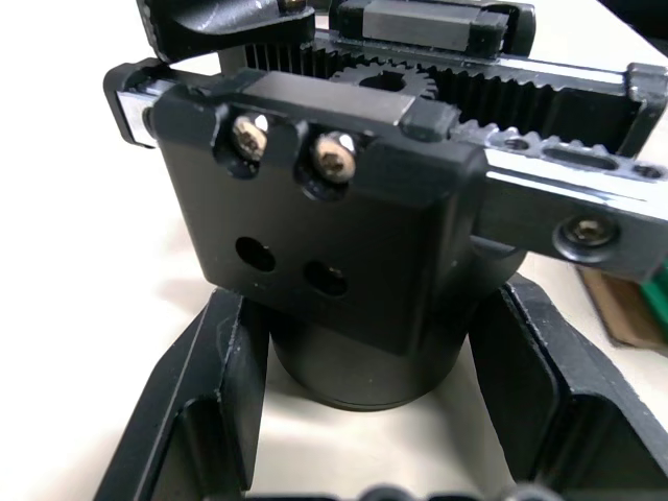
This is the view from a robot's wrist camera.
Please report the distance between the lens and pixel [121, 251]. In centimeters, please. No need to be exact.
11 cm
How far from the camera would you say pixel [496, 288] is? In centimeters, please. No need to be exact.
7 cm
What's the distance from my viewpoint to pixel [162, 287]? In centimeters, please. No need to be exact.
10 cm
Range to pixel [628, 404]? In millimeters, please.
55 mm
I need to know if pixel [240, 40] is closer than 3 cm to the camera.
no
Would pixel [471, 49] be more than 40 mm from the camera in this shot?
yes
